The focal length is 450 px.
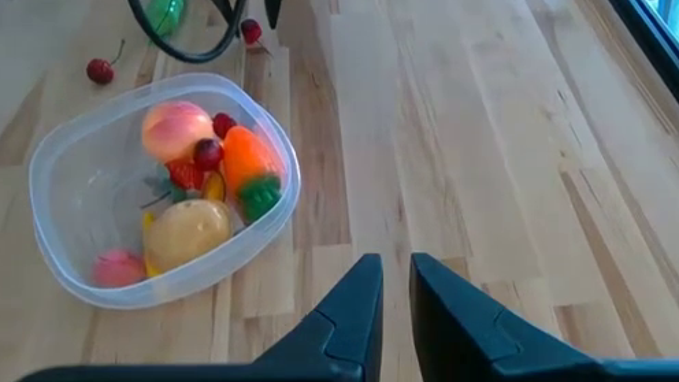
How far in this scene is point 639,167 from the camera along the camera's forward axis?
14.39 inches

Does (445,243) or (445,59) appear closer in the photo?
(445,243)

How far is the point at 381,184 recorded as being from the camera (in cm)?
36.1

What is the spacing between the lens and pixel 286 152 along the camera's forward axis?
13.39 inches

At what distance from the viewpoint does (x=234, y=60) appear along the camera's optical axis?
0.451 meters

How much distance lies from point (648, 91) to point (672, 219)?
0.150 metres

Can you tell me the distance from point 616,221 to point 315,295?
0.787 feet

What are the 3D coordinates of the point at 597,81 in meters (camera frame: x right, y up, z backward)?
(0.254, 0.108, -0.426)

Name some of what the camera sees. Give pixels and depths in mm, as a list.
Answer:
- pink ball (175, 123): 339 mm
- tan ball (188, 230): 289 mm
- orange carrot (251, 158): 333 mm

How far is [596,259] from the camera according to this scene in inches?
12.56

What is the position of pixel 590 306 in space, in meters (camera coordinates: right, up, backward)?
(0.175, -0.080, -0.299)

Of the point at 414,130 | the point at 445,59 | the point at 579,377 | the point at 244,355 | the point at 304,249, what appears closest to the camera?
the point at 579,377

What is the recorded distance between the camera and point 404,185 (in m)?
0.359

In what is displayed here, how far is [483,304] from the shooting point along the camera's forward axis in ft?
0.247

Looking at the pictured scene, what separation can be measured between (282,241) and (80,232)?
0.494 feet

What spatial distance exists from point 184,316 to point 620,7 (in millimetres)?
549

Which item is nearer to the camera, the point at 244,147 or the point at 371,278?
the point at 371,278

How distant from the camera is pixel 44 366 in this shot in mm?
286
